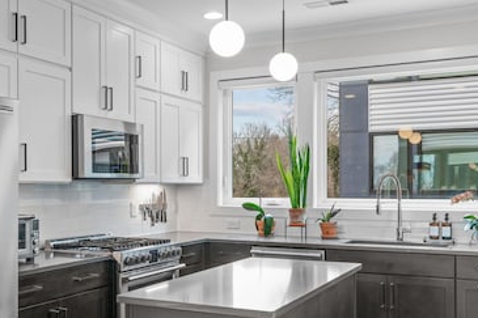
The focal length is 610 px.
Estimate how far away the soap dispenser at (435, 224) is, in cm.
457.8
